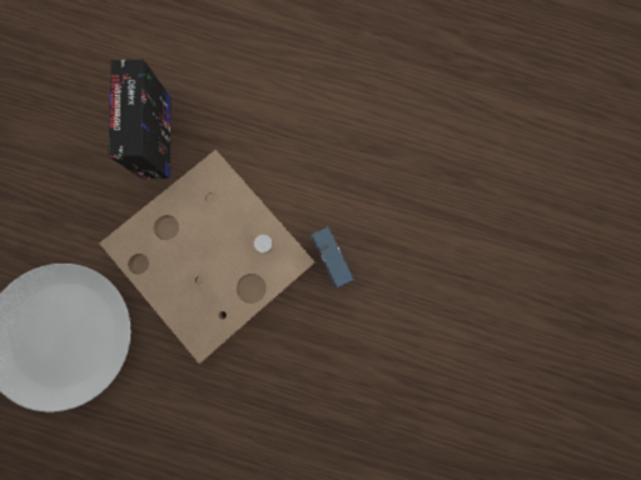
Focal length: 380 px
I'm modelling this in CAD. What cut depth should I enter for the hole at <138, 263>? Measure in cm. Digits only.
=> 1.2
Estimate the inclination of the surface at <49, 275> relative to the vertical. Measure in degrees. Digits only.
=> 66
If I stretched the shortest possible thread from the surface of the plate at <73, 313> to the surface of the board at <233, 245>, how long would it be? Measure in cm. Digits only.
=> 1.8
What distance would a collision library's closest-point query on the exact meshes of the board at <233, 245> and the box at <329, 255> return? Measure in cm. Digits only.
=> 1.0
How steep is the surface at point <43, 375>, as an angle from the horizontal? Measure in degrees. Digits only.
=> 0
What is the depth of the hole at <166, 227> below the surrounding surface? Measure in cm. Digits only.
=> 1.1
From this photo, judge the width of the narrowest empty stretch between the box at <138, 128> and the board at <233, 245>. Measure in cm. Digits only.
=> 1.5
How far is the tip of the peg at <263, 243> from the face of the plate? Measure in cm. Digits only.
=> 1.6
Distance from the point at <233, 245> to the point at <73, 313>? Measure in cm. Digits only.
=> 20.4
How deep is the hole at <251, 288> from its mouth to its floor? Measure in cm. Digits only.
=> 1.4
